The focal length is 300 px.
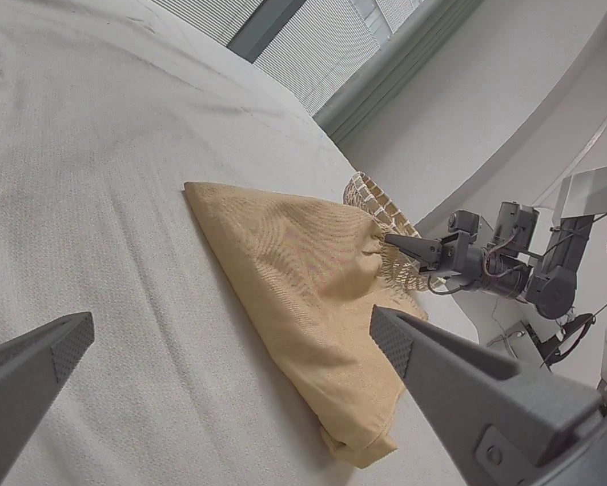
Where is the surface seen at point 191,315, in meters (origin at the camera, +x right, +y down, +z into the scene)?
(-0.075, 0.053, 0.200)

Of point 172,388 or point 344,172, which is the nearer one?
point 172,388

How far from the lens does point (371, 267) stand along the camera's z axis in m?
0.38

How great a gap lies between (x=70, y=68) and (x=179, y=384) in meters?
0.32

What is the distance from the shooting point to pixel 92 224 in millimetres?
165

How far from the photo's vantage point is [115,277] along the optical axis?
16.4cm

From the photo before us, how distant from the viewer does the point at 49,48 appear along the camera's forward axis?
0.19m

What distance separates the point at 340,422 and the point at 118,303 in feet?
0.55

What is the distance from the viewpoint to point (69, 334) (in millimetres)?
68

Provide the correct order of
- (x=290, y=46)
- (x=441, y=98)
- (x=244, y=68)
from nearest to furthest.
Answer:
(x=244, y=68)
(x=290, y=46)
(x=441, y=98)

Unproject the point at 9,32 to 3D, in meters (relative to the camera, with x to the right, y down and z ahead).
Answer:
(-0.287, -0.197, 0.147)

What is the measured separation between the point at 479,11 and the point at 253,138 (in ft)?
7.34

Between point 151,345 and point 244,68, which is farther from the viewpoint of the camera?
point 244,68

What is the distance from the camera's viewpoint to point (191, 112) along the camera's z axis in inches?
14.43

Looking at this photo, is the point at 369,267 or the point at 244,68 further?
the point at 244,68

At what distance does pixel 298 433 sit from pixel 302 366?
55 millimetres

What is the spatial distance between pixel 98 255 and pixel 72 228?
0.02 meters

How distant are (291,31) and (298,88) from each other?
366 mm

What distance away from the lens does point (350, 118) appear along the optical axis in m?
1.84

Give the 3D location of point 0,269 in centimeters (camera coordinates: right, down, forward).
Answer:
(-14.9, 2.4, 10.2)

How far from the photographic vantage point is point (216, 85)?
1.757ft

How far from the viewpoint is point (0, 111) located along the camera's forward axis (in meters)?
0.13

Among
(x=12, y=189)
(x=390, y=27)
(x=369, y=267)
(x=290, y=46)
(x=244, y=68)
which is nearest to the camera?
(x=12, y=189)
